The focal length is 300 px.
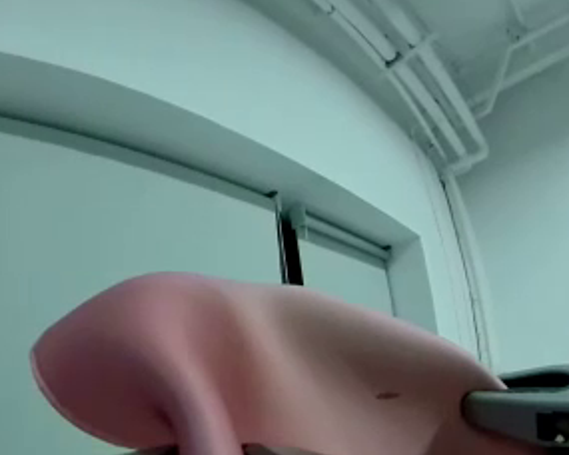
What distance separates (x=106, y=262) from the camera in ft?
1.88

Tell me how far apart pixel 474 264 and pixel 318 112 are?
1.83 m

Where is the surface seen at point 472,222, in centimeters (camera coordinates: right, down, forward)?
(163.8, -9.7, 256.6)

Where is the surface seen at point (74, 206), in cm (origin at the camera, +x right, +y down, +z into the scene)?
(-45.2, -6.6, 57.1)

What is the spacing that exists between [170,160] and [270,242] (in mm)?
389

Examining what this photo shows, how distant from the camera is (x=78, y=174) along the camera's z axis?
23.82 inches

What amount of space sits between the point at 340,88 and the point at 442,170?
151.7cm

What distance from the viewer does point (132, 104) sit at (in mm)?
653

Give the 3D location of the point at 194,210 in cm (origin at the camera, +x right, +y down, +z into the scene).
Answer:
(-23.9, -5.1, 79.8)

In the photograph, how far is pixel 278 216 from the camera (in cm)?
104.0

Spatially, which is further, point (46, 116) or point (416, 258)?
point (416, 258)

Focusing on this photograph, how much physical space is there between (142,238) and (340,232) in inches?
34.96

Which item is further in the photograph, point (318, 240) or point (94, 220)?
point (318, 240)

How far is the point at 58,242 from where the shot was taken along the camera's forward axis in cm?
51.6

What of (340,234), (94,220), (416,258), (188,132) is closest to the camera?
(94,220)

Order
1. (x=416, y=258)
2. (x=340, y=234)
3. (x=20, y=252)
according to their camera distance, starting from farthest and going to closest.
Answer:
(x=416, y=258), (x=340, y=234), (x=20, y=252)

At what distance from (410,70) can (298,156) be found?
1391 millimetres

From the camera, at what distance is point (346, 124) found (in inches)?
56.95

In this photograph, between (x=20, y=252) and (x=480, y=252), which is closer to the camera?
(x=20, y=252)

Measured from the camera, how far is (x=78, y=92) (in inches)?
22.83

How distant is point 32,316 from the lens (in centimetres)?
42.3

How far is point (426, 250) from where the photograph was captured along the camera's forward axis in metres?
1.57

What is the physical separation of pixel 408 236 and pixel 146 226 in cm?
129.0
